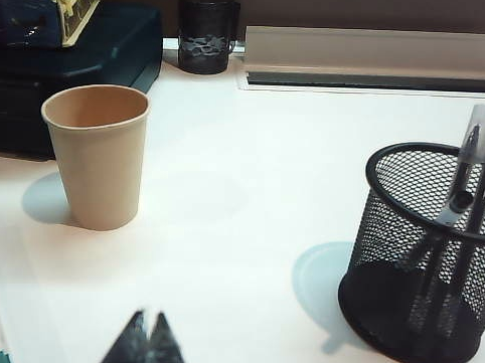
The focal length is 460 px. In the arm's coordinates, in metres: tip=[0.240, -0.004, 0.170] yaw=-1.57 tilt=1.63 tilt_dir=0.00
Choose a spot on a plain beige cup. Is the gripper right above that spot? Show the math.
Plain beige cup: at (107, 182)
Where the gripper would land: below the picture
Error right in the picture: about -0.053 m
Error up in the picture: about 0.212 m
Picture right, in the arm's axes = (cos(yaw), sin(yaw)) = (cos(-1.57), sin(-1.57)) = (0.001, -1.000)
Picture up, in the arm's axes = (-sin(yaw), cos(yaw)) = (1.000, 0.001)
Move = error right * picture right + error up * picture up = -0.053 * (0.001, -1.000) + 0.212 * (1.000, 0.001) = (0.212, 0.053) m
Target = tip + move = (0.240, -0.004) + (0.212, 0.053) = (0.452, 0.049) m
Length of the move = sqrt(0.212^2 + 0.053^2) = 0.219 m
Lined up (within 0.02 m)? 0.219 >= 0.02, so no
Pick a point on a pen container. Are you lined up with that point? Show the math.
Pen container: at (422, 288)
Where the gripper would land: below the picture
Error right in the picture: about 0.127 m
Error up in the picture: about 0.115 m
Picture right, in the arm's axes = (cos(yaw), sin(yaw)) = (cos(-1.57), sin(-1.57)) = (0.001, -1.000)
Picture up, in the arm's axes = (-sin(yaw), cos(yaw)) = (1.000, 0.001)
Move = error right * picture right + error up * picture up = 0.127 * (0.001, -1.000) + 0.115 * (1.000, 0.001) = (0.115, -0.127) m
Target = tip + move = (0.240, -0.004) + (0.115, -0.127) = (0.355, -0.131) m
Length of the move = sqrt(0.115^2 + (-0.127)^2) = 0.171 m
Lined up (within 0.02 m)? 0.171 >= 0.02, so no
